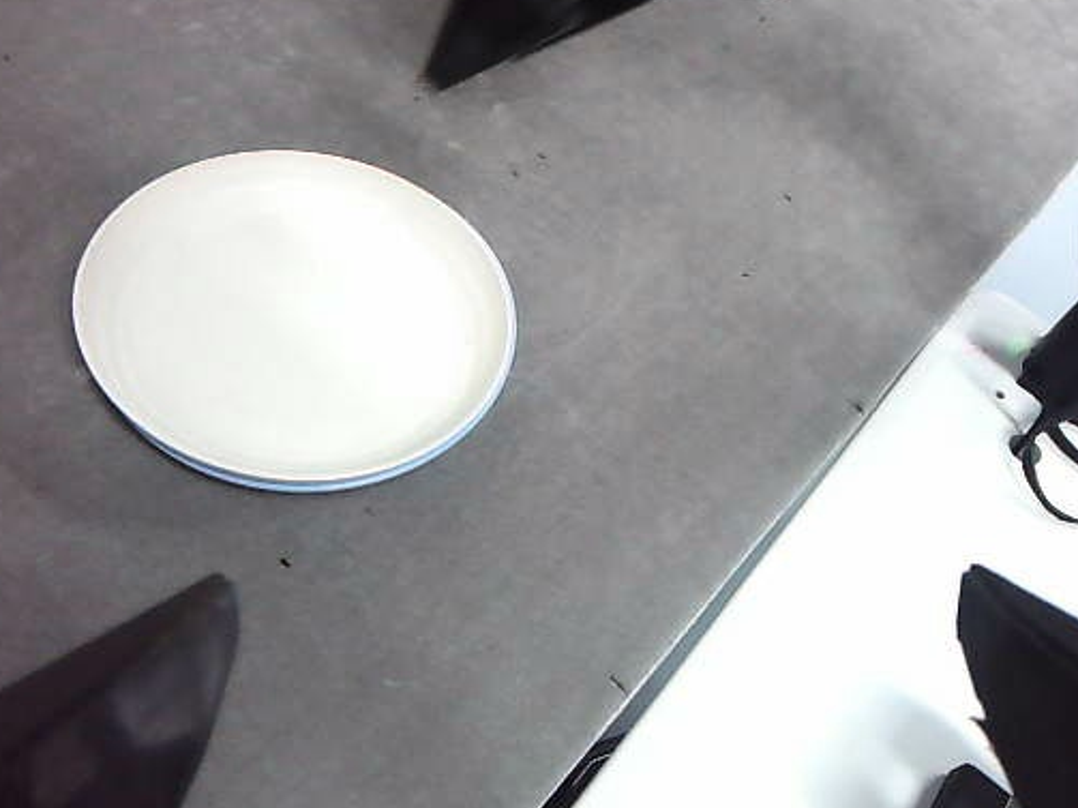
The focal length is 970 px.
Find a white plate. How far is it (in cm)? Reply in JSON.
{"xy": [292, 318], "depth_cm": 50.1}
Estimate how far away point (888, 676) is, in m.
0.47
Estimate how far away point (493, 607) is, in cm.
44.7
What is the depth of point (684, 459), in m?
0.51
